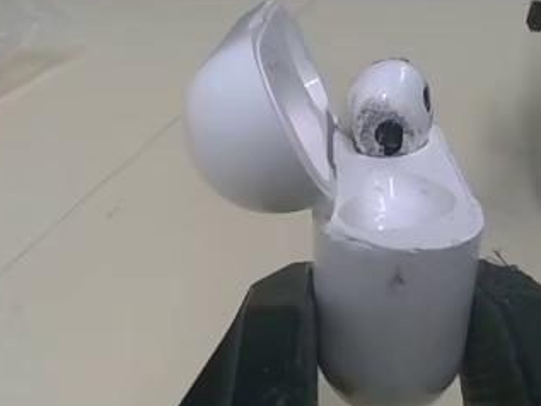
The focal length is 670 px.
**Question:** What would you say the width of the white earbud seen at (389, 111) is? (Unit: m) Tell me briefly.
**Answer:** Best guess: 0.010 m.

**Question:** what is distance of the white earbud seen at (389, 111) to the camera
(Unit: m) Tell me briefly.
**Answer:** Close to 0.083 m.

